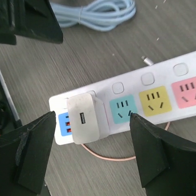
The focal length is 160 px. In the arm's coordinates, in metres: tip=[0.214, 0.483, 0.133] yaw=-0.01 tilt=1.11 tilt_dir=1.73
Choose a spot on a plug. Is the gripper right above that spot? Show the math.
Plug: at (85, 118)
Spot straight below the gripper: (100, 119)
Gap right in the picture ≈ -0.014 m
Gap up in the picture ≈ 0.001 m
Picture right, in the arm's axes = (cos(yaw), sin(yaw)) = (cos(-0.01), sin(-0.01)) = (1.000, -0.010)
Picture up, in the arm's axes = (-sin(yaw), cos(yaw)) = (0.010, 1.000)
Move = gap right * picture right + gap up * picture up = -0.014 * (1.000, -0.010) + 0.001 * (0.010, 1.000) = (-0.014, 0.001) m
New position = tip + move = (0.214, 0.483) + (-0.014, 0.001) = (0.200, 0.484) m
Distance to move = sqrt((-0.014)^2 + 0.001^2) = 0.014 m
Lined up (within 0.02 m)? 0.014 < 0.02, so yes
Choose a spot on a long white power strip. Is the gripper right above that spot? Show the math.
Long white power strip: at (154, 96)
Spot straight below the gripper: (100, 119)
Gap right in the picture ≈ 0.061 m
Gap up in the picture ≈ 0.032 m
Picture right, in the arm's axes = (cos(yaw), sin(yaw)) = (cos(-0.01), sin(-0.01)) = (1.000, -0.010)
Picture up, in the arm's axes = (-sin(yaw), cos(yaw)) = (0.010, 1.000)
Move = gap right * picture right + gap up * picture up = 0.061 * (1.000, -0.010) + 0.032 * (0.010, 1.000) = (0.061, 0.031) m
New position = tip + move = (0.214, 0.483) + (0.061, 0.031) = (0.275, 0.514) m
Distance to move = sqrt(0.061^2 + 0.031^2) = 0.068 m
Lined up (within 0.02 m)? 0.068 >= 0.02, so no
